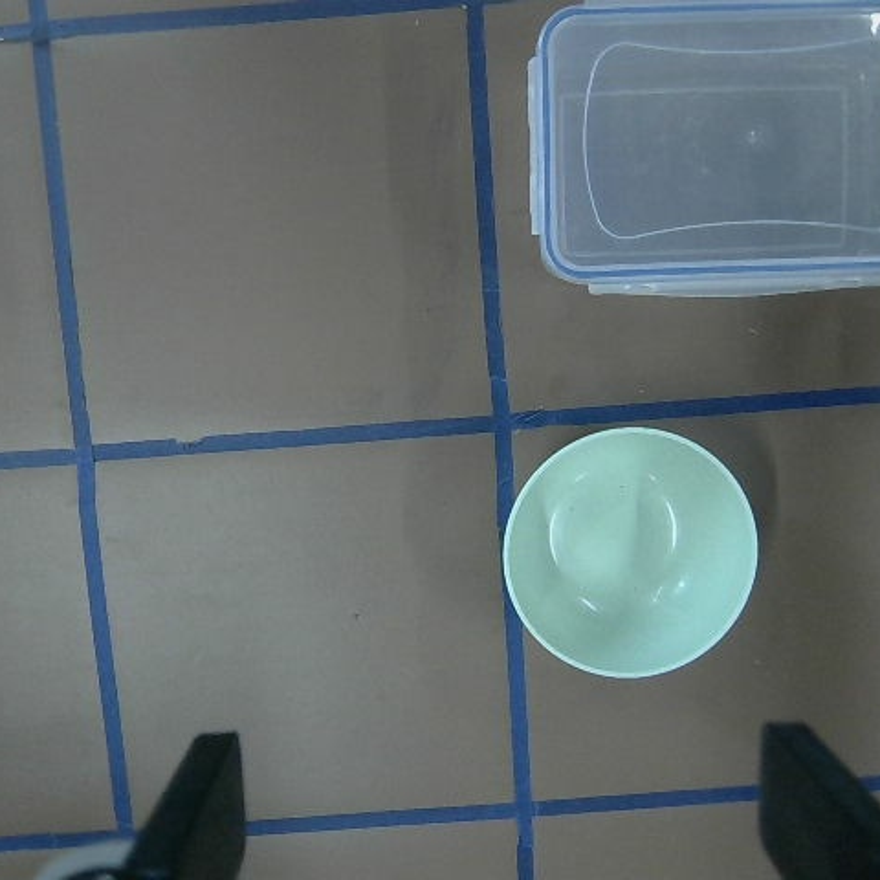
Input: For alignment with the green bowl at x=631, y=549, is a rightward move of the end effector required? Answer in JSON.
Output: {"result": true}
Input: Looking down the gripper's axis, how far ahead of the tips is the green bowl in centimeters? Roughly is fine. Answer in JSON.
Output: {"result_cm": 33}
